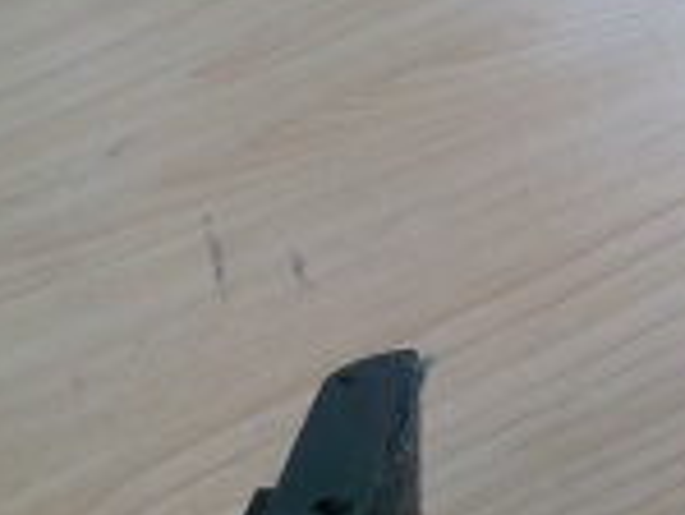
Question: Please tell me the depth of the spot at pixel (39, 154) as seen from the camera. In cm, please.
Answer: 35.5 centimetres

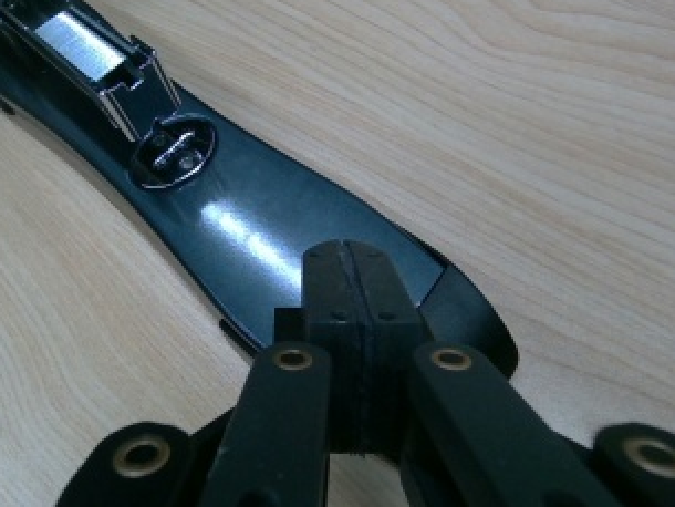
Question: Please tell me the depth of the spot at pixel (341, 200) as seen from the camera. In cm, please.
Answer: 12.0 centimetres

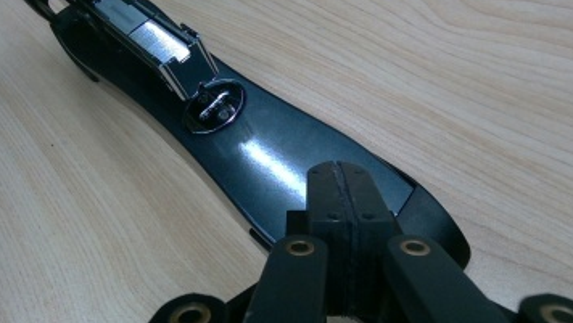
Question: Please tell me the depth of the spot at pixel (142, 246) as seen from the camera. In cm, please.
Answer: 14.1 centimetres

